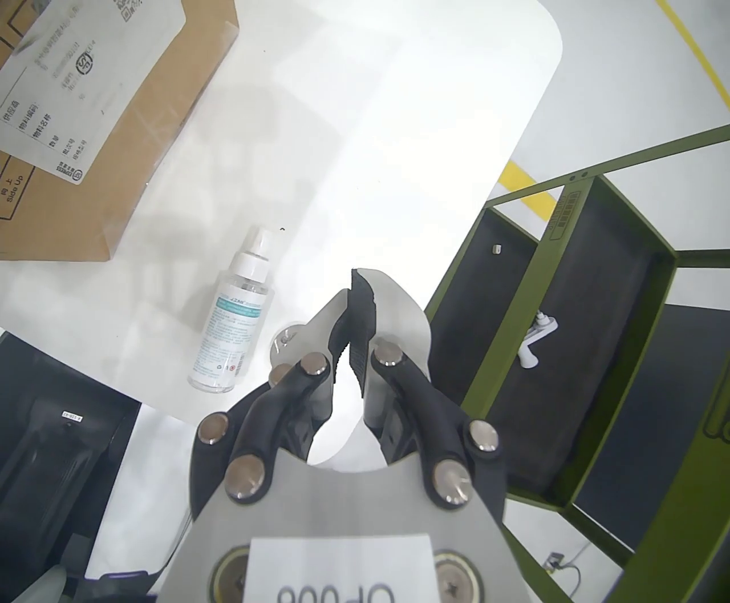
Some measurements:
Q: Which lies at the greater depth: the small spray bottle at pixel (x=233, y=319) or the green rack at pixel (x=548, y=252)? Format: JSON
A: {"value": "green rack"}
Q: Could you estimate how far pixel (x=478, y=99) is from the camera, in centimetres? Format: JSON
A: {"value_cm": 28.2}
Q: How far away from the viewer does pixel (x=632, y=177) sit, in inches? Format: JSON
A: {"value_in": 44.3}
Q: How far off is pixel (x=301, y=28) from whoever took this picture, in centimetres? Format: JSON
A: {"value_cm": 24.1}
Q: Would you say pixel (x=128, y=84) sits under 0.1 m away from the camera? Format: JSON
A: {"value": false}
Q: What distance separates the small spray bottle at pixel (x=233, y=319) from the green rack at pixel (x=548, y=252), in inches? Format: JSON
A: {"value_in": 22.3}
